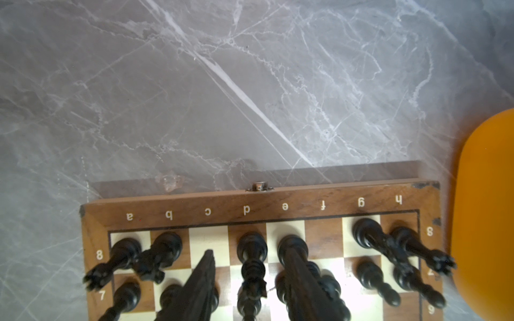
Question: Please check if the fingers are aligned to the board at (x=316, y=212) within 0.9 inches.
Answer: no

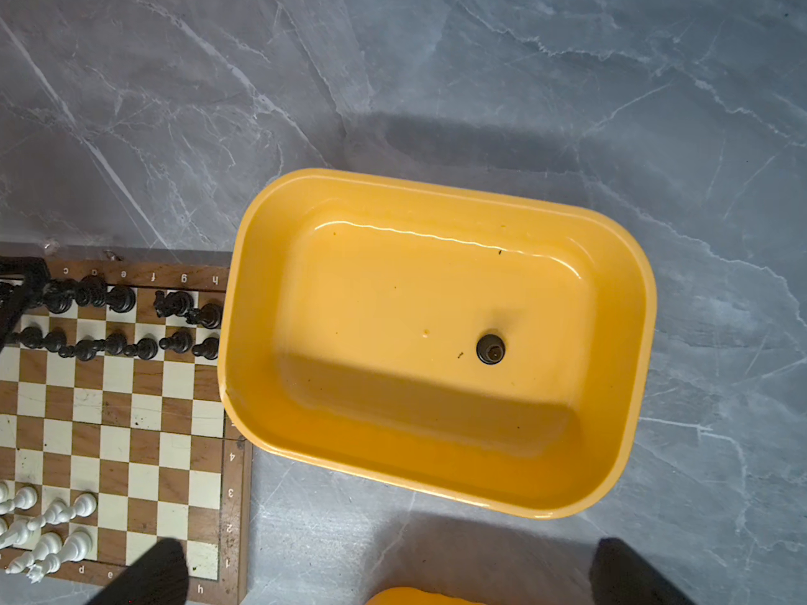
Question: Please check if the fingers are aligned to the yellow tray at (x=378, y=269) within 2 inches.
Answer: yes

